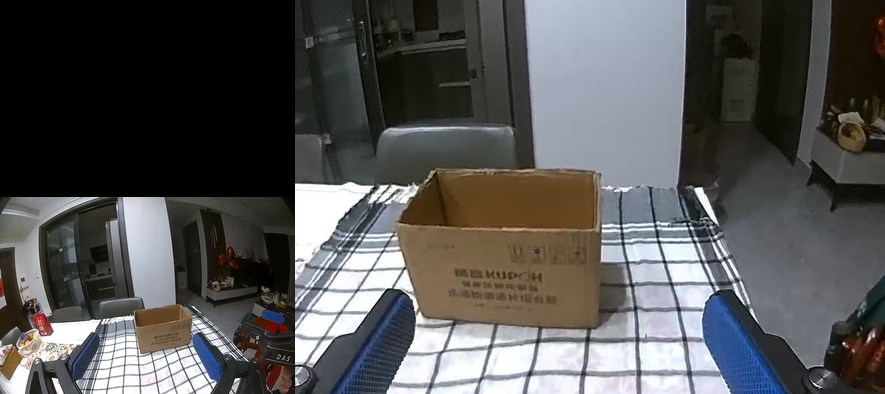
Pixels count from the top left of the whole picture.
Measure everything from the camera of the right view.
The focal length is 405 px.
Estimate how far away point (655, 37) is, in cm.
139.6
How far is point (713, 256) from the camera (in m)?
0.594
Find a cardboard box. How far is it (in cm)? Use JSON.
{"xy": [505, 274], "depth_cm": 44.2}
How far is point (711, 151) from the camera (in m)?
2.868
